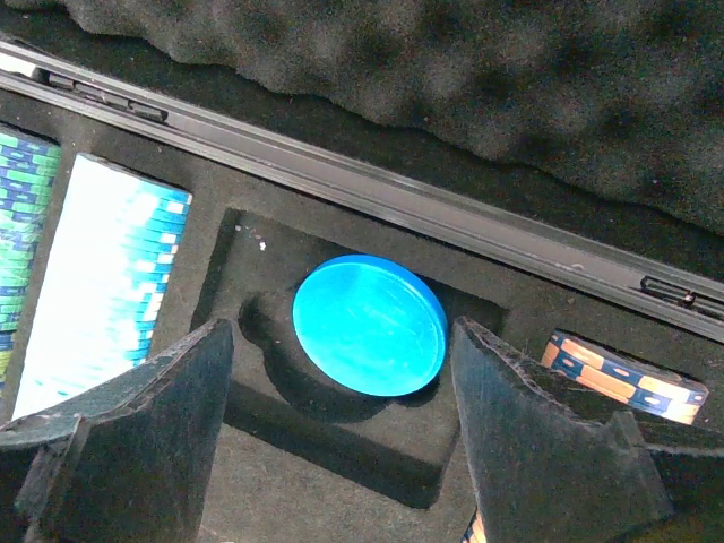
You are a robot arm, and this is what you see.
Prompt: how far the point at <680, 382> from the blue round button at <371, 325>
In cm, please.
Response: 7.9

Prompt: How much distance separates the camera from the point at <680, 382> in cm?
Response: 12.0

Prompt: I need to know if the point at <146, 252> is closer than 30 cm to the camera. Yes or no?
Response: yes

